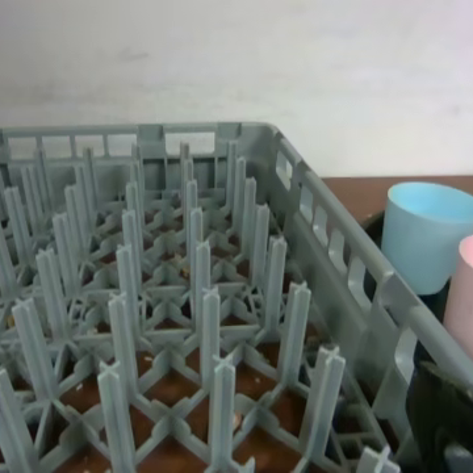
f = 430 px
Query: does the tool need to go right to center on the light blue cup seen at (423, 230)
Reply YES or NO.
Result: YES
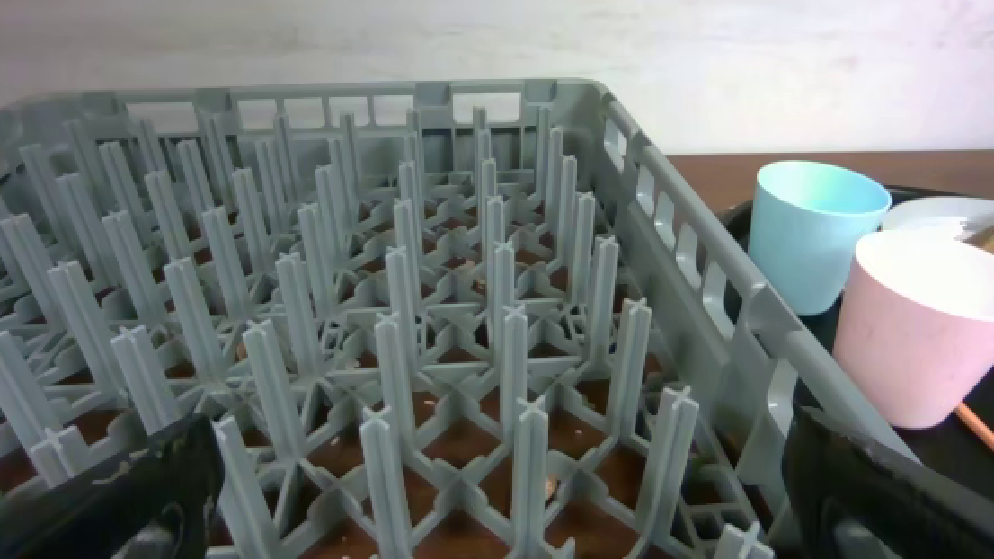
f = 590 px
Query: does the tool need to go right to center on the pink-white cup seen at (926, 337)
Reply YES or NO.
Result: YES
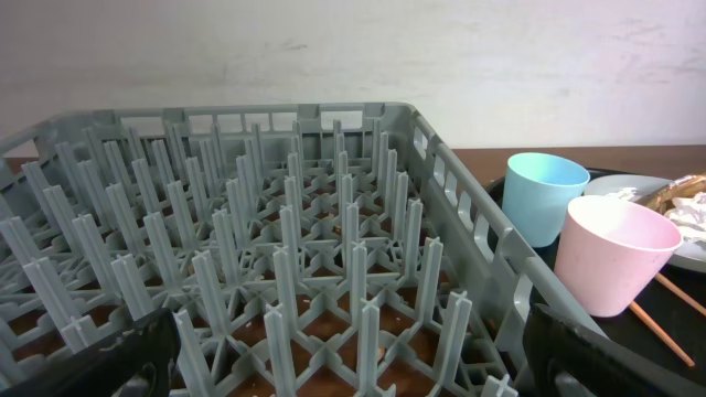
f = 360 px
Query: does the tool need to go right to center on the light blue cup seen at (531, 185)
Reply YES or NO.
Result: YES
